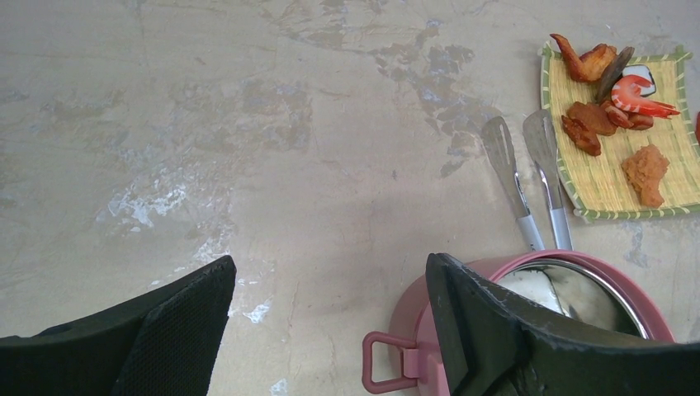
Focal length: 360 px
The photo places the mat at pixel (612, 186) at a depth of 16 in.
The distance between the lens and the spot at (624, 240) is 16 in.
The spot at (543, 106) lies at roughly 17 in from the camera.
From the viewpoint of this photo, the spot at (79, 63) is 14 in away.
